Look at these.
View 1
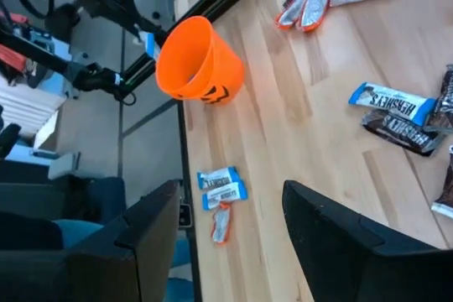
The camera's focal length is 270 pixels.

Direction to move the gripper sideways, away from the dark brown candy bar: left.
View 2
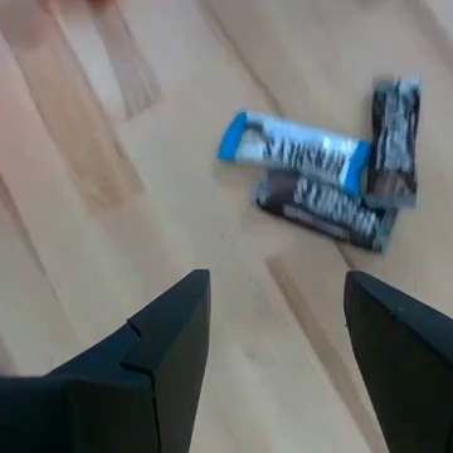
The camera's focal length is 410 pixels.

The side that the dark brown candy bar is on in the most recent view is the right.
